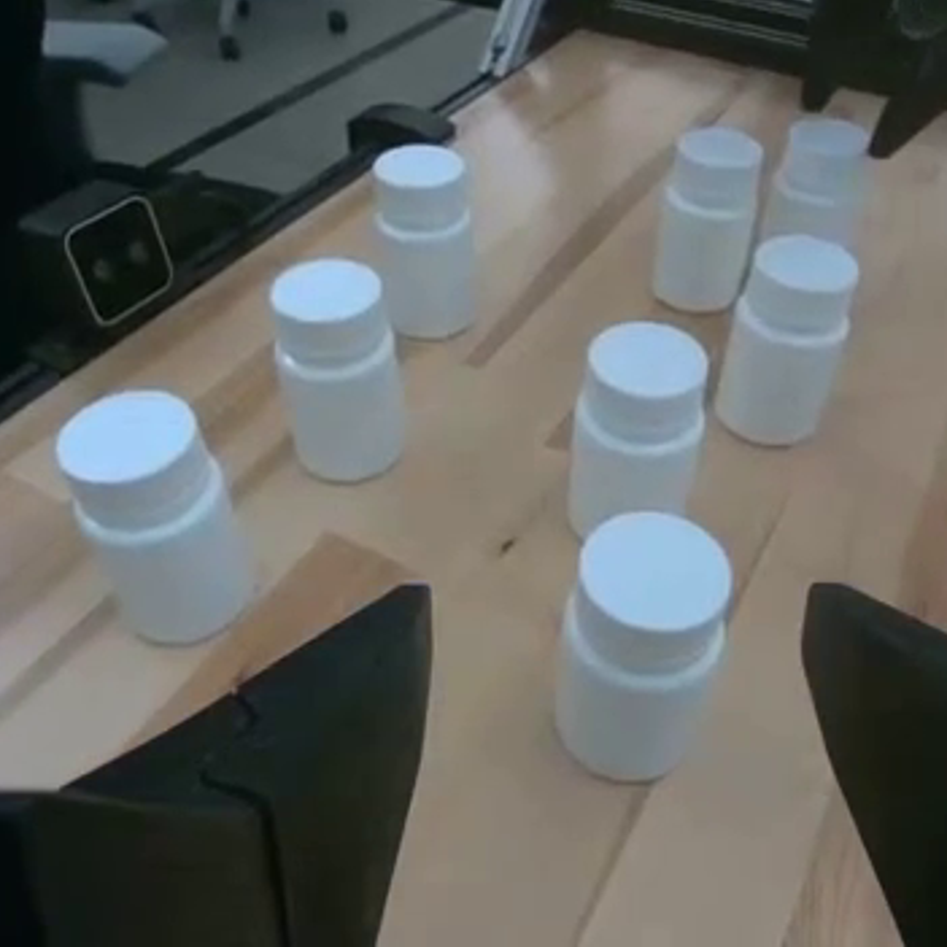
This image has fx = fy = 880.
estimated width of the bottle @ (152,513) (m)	0.04
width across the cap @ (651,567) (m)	0.03
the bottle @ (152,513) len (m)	0.08
